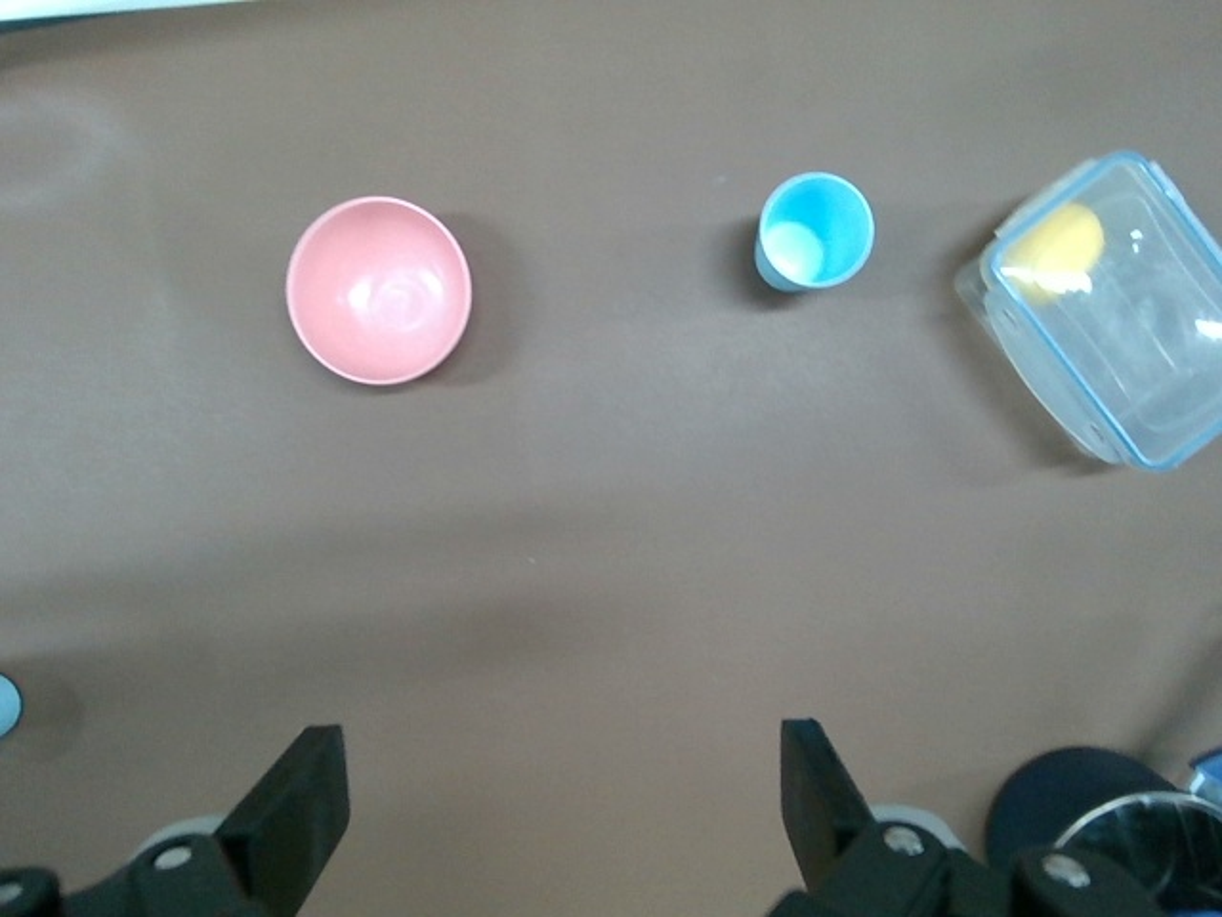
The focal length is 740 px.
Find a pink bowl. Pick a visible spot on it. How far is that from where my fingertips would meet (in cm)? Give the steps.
Where the fingertips would meet: pixel (566, 730), depth ≈ 16.4 cm
Pink bowl: pixel (379, 277), depth ≈ 57.1 cm
Forward = object depth - fingertip depth = 57.1 - 16.4 = 40.7 cm
Right of the fingertips ≈ -17.2 cm
Down from the fingertips ≈ -20.2 cm
Total distance = √(forward² + right² + down²) = √(40.7² + (-17.2)² + (-20.2)²) = 48.6 cm
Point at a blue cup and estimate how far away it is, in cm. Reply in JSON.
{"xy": [816, 220], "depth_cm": 55.8}
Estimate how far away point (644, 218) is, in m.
0.578
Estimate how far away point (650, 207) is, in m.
0.578
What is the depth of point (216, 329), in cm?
59.0
